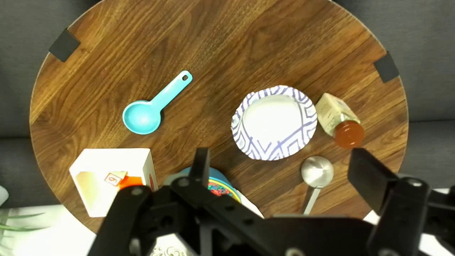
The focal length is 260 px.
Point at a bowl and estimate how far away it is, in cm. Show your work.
Position in the image: (274, 122)
Opposite edges: (233, 134), (315, 112)
Size in pixels = √((315 - 233)² + (134 - 112)²) = 85 px
Physical size ≈ 14.9 cm
Distance from the camera = focal length × physical size / size in pixels = 260 × 14.9 / 85 = 45.6 cm
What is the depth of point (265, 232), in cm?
7.7
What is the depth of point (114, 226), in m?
0.09
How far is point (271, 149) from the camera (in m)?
0.50
